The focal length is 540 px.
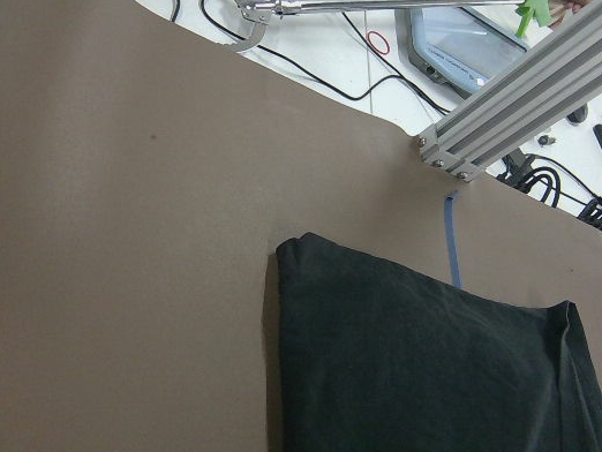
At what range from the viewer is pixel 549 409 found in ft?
1.487

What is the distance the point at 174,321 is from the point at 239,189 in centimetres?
11.0

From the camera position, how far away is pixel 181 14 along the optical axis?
23.03 inches

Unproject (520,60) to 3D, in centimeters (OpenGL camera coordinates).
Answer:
(17.7, 13.4, -43.4)

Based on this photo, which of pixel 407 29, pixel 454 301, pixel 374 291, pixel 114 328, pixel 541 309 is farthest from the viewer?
pixel 407 29

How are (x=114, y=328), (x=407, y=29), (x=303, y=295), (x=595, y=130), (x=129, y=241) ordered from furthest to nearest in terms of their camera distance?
(x=595, y=130) > (x=407, y=29) > (x=303, y=295) > (x=129, y=241) > (x=114, y=328)

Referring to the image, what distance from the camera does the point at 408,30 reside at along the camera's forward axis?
2.721 feet

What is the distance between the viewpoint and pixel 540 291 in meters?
0.529

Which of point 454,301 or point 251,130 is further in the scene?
point 454,301

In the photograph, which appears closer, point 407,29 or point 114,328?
point 114,328

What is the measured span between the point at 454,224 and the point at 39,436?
0.378m

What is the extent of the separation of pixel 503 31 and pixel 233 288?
863 millimetres

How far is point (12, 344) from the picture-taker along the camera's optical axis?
0.259 metres

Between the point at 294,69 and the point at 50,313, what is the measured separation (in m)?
0.460

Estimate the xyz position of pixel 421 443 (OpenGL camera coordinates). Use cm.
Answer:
(8.0, -14.5, -36.3)

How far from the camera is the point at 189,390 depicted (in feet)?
0.975

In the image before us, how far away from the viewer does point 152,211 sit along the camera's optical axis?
33.4 cm

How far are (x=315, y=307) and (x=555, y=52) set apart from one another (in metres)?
0.264

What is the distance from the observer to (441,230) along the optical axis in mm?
485

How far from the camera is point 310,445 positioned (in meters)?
0.317

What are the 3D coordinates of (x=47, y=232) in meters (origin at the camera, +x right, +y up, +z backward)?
(-0.139, -0.004, -0.292)

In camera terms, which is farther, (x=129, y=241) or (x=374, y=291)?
(x=374, y=291)

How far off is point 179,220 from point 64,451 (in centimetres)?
14.5
